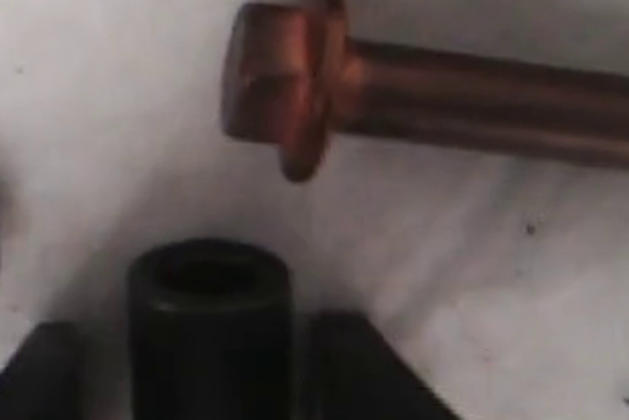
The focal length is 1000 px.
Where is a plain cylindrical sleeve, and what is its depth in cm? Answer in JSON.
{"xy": [210, 408], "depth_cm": 10.5}
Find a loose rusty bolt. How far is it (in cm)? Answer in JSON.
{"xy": [494, 102], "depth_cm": 10.1}
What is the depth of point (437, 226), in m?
0.117
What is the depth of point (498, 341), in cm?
12.1
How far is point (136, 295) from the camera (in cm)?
10.8
